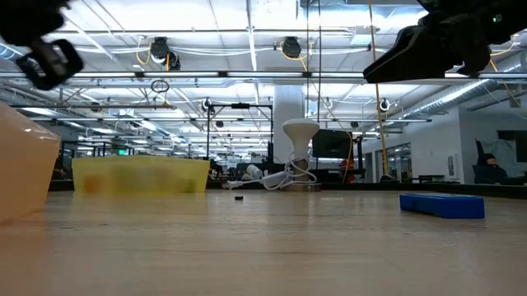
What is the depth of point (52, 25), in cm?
25.7
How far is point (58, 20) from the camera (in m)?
0.26
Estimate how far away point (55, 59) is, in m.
0.28
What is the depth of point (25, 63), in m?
0.25
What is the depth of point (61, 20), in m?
0.26
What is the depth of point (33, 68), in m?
0.25
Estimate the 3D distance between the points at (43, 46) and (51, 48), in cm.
0.7
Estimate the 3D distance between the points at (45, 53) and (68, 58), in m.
0.03
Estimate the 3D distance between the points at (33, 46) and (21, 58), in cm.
2.2
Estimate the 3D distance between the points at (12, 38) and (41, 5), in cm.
4.6
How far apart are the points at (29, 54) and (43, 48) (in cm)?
1.3
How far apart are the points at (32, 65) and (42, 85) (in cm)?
2.1
